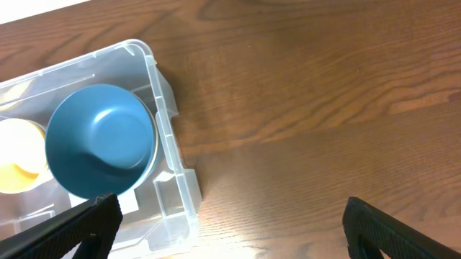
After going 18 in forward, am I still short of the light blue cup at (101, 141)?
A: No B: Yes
A
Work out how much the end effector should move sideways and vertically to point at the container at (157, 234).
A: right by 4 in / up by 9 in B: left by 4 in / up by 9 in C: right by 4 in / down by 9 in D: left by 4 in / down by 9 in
D
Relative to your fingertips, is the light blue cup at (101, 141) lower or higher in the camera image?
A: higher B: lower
A
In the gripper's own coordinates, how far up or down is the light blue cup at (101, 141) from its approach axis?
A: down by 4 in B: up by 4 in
A
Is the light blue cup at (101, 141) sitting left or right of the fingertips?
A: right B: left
B
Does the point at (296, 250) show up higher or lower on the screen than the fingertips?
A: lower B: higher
A
